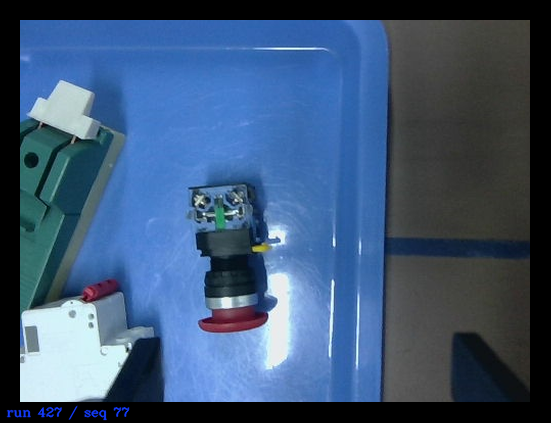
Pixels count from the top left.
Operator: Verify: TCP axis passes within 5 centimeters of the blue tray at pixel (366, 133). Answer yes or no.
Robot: no
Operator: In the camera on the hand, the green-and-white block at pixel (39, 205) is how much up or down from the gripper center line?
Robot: up: 2.9 centimeters
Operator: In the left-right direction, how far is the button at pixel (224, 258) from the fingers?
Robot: left: 3.6 centimeters
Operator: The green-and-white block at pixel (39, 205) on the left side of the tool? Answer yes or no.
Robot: yes
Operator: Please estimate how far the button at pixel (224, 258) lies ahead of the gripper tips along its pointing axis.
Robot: 10.0 centimeters
